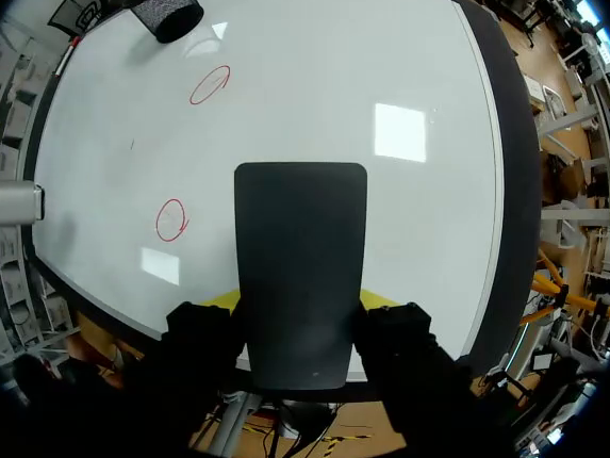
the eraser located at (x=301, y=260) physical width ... 4.9 cm
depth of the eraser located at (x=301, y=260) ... 8.4 cm
